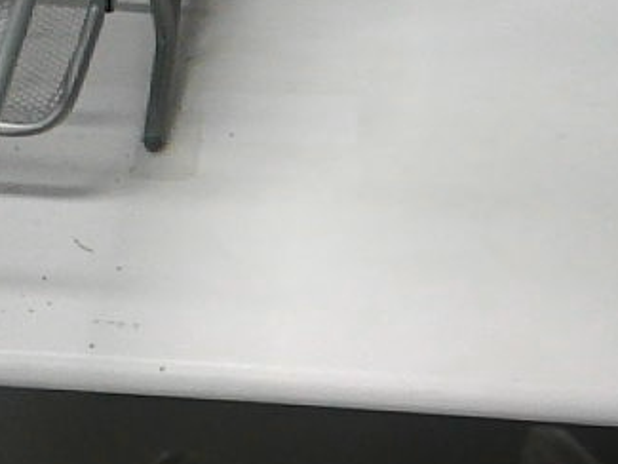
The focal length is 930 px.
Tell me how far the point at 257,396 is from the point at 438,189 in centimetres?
12.7

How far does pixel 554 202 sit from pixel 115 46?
23.3 cm

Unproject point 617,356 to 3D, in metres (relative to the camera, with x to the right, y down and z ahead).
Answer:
(0.129, 0.052, 0.385)

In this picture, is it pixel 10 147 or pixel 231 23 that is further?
pixel 231 23

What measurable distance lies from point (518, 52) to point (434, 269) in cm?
13.4

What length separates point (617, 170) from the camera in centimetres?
43.4

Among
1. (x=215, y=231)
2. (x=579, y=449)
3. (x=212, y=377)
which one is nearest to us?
(x=579, y=449)

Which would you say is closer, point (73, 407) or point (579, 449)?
point (579, 449)

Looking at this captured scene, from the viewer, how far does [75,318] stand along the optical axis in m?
0.406

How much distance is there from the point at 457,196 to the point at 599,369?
4.00 inches

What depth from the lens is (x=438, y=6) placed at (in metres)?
0.492

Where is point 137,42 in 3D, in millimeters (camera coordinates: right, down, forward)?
(-87, -96, 484)

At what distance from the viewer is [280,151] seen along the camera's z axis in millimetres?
448

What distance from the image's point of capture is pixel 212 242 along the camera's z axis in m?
0.423

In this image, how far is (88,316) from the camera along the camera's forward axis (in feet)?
1.331

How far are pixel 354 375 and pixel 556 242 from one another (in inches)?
4.35

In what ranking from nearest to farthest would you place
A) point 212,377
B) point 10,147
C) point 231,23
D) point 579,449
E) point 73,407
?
point 579,449 < point 212,377 < point 10,147 < point 231,23 < point 73,407

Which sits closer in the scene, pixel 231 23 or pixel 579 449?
pixel 579 449

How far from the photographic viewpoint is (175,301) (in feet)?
1.337

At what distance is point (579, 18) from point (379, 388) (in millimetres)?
230

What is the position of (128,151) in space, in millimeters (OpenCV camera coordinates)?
(-85, -38, 450)

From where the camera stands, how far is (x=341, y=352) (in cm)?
39.2

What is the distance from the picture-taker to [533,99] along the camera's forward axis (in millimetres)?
457
